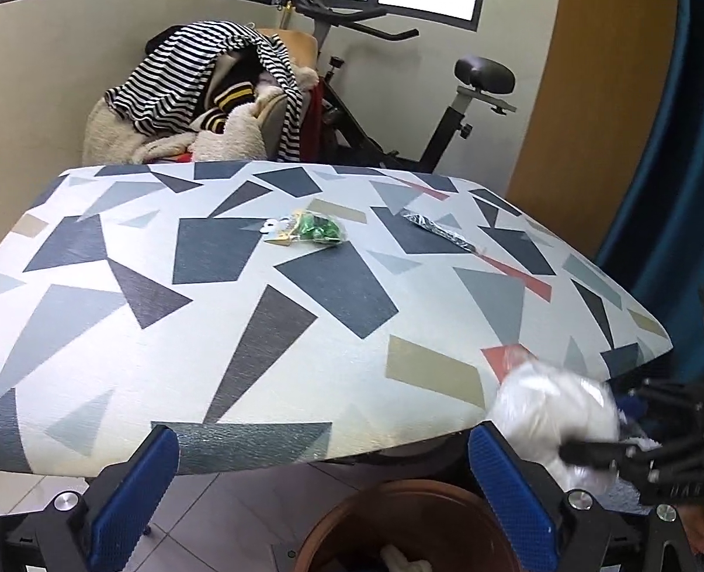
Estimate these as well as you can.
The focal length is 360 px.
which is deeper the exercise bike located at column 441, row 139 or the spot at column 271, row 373 The exercise bike located at column 441, row 139
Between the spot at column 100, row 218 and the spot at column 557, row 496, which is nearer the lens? The spot at column 557, row 496
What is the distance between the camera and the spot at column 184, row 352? ~24.8 cm
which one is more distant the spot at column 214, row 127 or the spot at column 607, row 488 The spot at column 214, row 127
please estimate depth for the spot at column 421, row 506 ~36.5 cm
